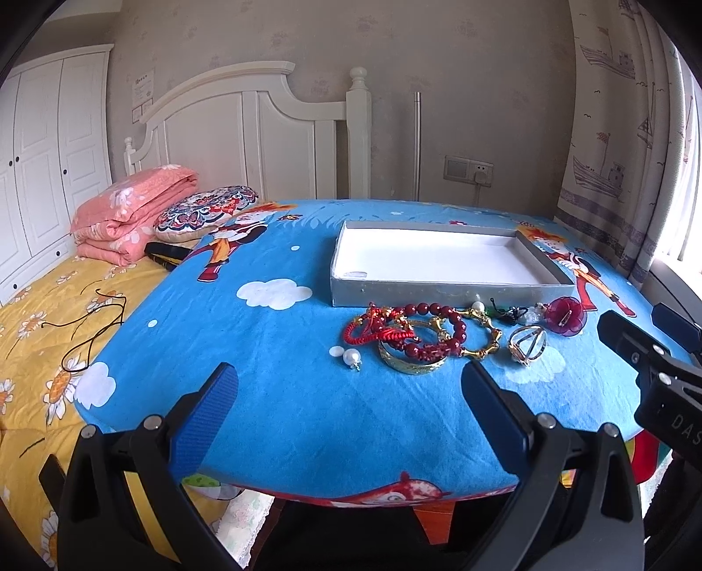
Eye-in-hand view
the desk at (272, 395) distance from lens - 184 mm
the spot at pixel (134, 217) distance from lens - 759 mm
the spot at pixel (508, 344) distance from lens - 202 mm
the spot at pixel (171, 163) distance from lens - 1078 mm
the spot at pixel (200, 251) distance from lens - 402 mm
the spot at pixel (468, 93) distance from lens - 670 mm
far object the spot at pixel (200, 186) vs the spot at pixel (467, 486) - the spot at pixel (200, 186)
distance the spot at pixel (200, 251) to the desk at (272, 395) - 325 mm
